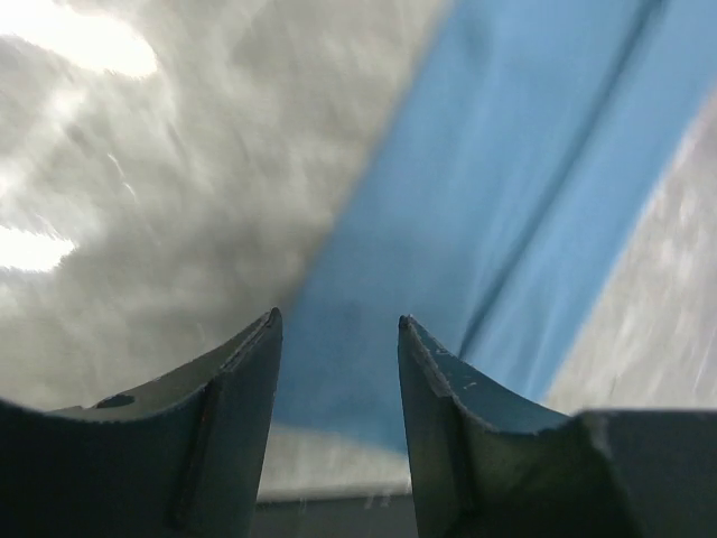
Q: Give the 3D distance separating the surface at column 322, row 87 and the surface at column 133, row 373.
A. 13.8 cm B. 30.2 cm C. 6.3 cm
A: A.
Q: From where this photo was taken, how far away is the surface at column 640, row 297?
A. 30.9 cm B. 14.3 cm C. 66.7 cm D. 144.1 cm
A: A.
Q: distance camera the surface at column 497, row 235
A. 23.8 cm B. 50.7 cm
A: A.
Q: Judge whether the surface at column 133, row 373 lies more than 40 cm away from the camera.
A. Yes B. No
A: B.
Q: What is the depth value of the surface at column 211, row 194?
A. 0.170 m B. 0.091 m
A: A.
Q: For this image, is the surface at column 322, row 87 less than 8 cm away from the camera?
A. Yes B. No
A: B.
